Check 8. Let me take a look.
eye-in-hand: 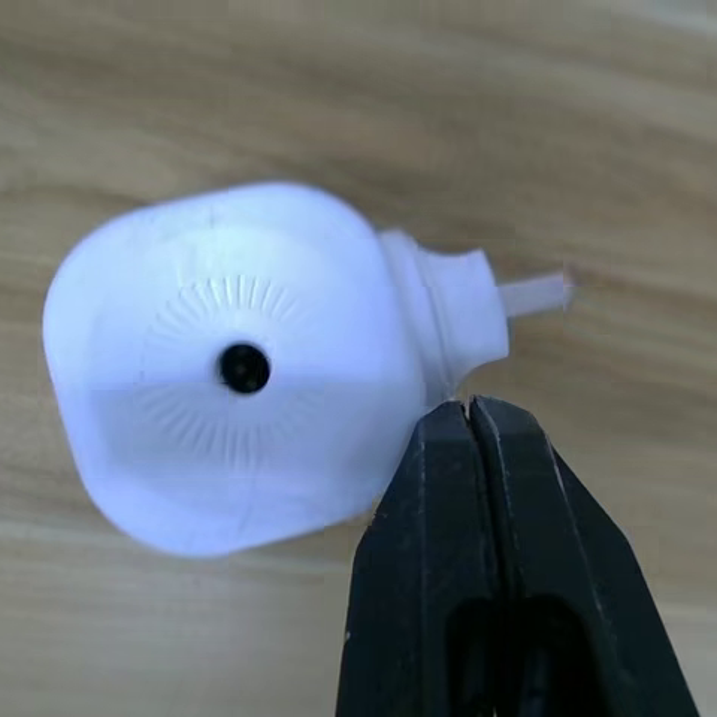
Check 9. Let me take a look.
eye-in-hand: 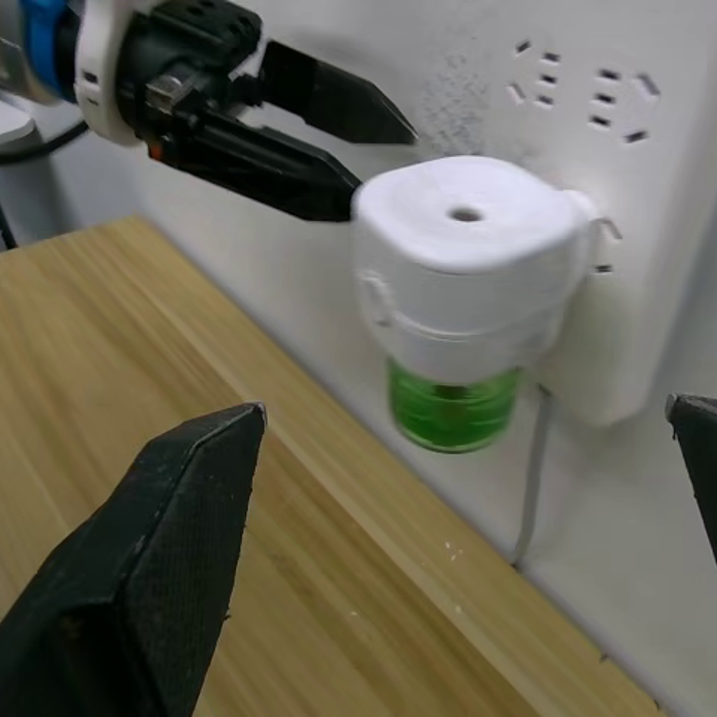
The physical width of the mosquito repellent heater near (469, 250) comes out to 6.8 centimetres.
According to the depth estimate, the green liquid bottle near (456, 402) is 18.3 centimetres from the camera.
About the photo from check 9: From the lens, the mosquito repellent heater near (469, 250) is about 14.7 centimetres away.
